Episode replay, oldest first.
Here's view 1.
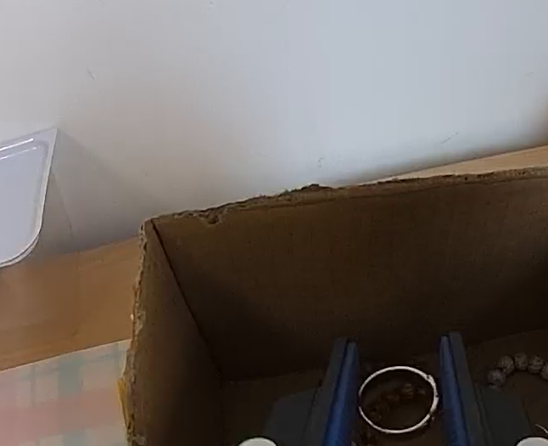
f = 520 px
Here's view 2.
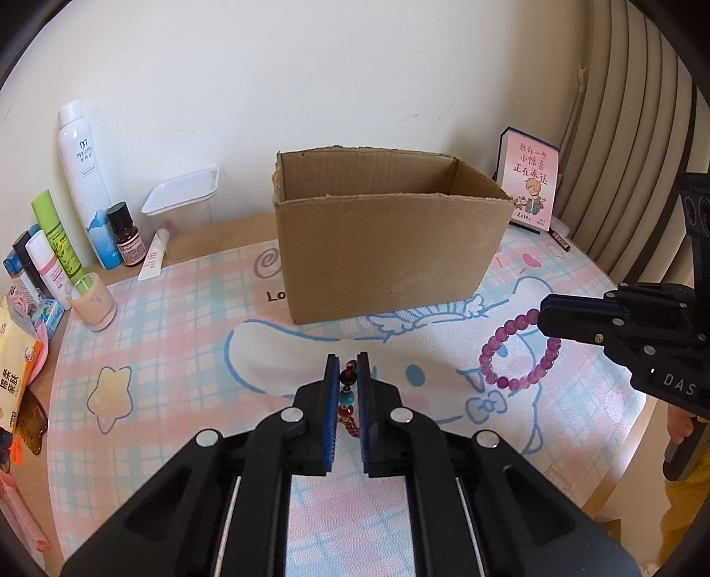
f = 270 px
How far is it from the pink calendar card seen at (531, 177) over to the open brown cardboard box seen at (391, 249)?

~0.336 m

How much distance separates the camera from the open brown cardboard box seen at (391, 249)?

~0.184 m

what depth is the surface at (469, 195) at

~0.232 m

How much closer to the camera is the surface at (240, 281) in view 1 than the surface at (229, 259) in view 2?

0.107 m

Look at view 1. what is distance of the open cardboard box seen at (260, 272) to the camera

~0.172 m

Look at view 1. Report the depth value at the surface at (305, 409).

~0.096 m

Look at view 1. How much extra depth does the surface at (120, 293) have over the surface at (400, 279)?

~0.107 m

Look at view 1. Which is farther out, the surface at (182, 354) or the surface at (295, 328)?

The surface at (295, 328)

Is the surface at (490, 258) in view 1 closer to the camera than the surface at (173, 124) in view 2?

Yes

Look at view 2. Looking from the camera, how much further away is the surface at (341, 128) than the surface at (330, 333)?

~0.103 m

